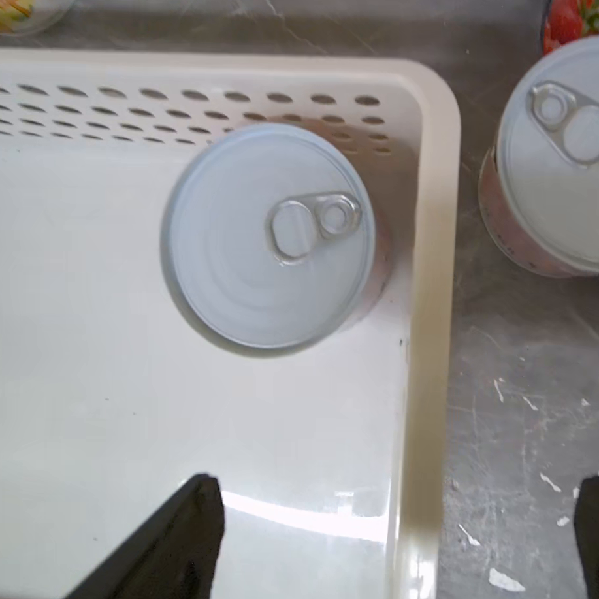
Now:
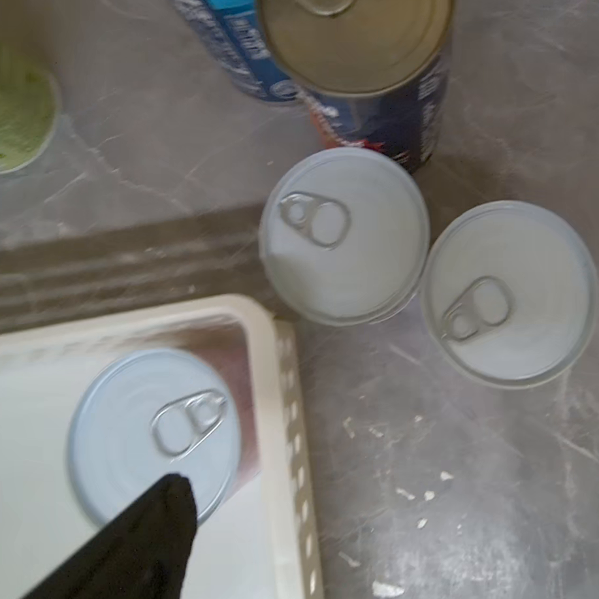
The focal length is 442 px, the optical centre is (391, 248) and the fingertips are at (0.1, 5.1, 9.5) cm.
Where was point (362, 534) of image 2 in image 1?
[490, 511]
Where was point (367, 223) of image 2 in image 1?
out of view
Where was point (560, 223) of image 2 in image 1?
out of view
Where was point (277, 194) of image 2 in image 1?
[529, 80]
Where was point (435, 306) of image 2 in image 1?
out of view
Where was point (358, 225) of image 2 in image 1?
out of view
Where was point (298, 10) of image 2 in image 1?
out of view
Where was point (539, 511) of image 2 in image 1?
out of view
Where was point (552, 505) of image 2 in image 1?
out of view
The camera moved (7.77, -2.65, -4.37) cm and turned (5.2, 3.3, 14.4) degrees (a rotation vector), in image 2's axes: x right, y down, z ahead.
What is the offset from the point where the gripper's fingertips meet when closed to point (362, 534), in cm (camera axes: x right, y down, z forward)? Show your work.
Same point in image 1: (490, 511)
Lens distortion: small
With the camera's turn undone = (490, 511) rotated by (-5.2, -3.3, -14.4) degrees = (538, 531)
Shift in x = 538 - 362 = 176 px
Pixels from centre = 538 - 391 = 147 px
Depth = (focal length · move right - pixels from centre · move ahead) / shift = (442 · 7.77 - 147 · (-4.37)) / 176 = (3434.34 - (-642.39)) / 176 = 4076.73 / 176 = 23.2 cm
Right of the camera ≈ -1.5 cm
Down from the camera ≈ 14.0 cm
From the fingertips = (right, down, depth) - fingertips = (-1.5, 14.0, 23.2) - (0.1, 5.1, 9.5) = (-1.6, 8.9, 13.7) cm
Would closing now pinch that exact spot? no
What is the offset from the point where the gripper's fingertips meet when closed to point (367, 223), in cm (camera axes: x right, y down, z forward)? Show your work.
Same point in image 1: out of view, so can't triangulate
Depth by eye ≈ 20.0 cm
Right of the camera = (x - centre x) · depth / focal length = (367 - 391) · 20.0 / 442 = -1.1 cm
Down from the camera = (y - centre y) · depth / focal length = (223 - 248) · 20.0 / 442 = -1.1 cm
From the fingertips = (right, down, depth) - fingertips = (-1.1, -1.1, 20.0) - (0.1, 5.1, 9.5) = (-1.2, -6.2, 10.5) cm
Would closing now pinch that exact spot? no
